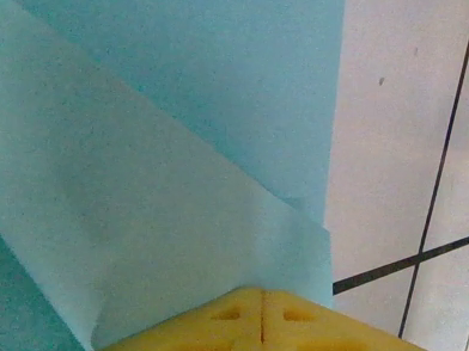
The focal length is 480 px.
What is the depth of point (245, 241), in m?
0.09
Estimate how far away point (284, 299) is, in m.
0.08
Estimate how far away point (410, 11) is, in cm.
12.6
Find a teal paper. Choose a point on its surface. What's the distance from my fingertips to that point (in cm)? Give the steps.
Where the fingertips would meet: pixel (258, 313), depth ≈ 9.4 cm
Teal paper: pixel (129, 221), depth ≈ 6.9 cm
Ahead = object depth - fingertip depth = 6.9 - 9.4 = -2.5 cm
Right of the fingertips ≈ -1.9 cm
Down from the fingertips ≈ -2.3 cm
Total distance = √(ahead² + right² + down²) = √((-2.5)² + (-1.9)² + (-2.3)²) = 3.9 cm
